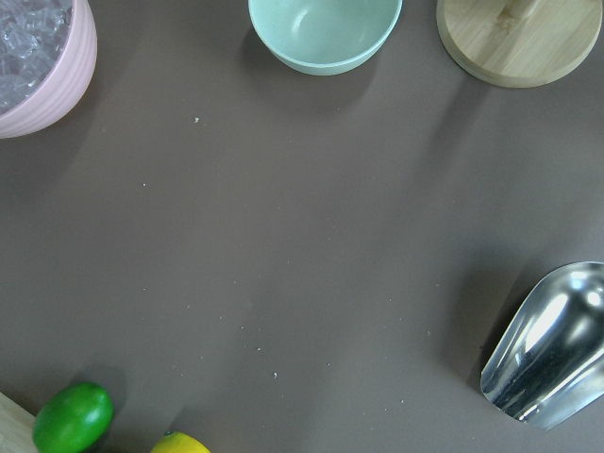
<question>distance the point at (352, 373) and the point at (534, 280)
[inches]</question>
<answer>7.1 in</answer>
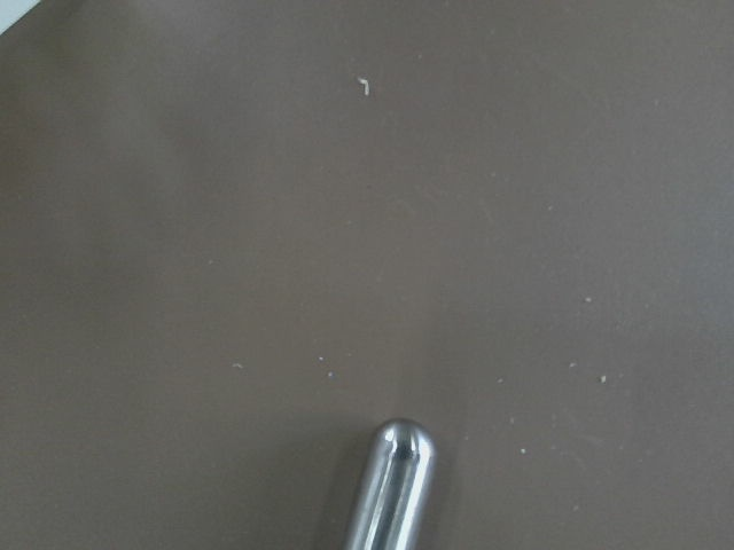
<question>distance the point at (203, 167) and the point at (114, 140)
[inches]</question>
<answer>1.4 in</answer>
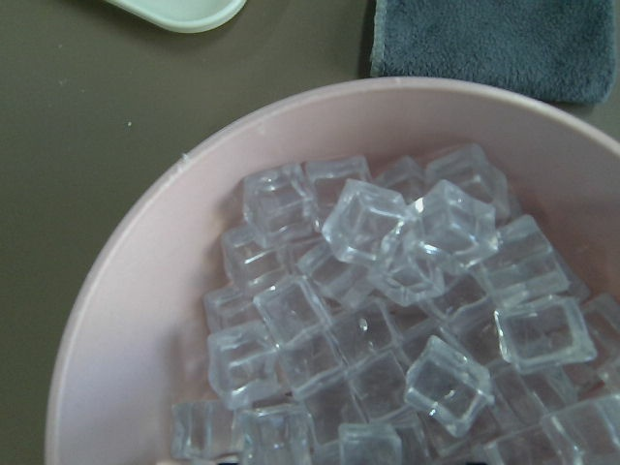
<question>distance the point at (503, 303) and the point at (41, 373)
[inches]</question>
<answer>8.5 in</answer>
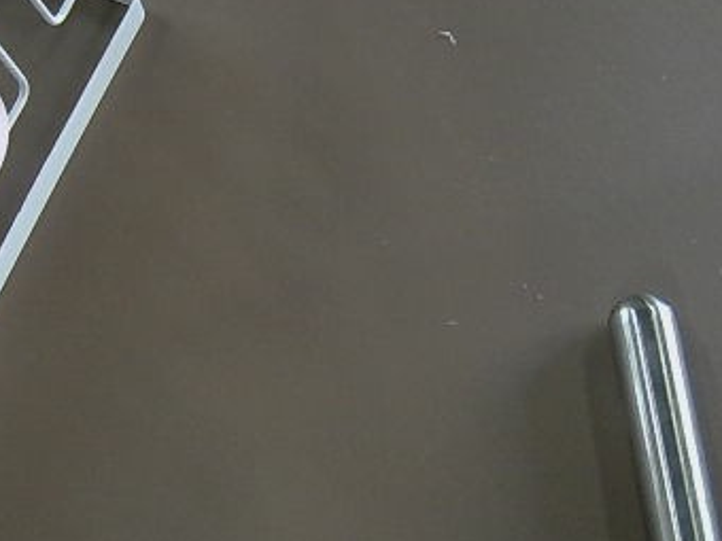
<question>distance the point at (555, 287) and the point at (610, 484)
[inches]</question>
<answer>3.0 in</answer>
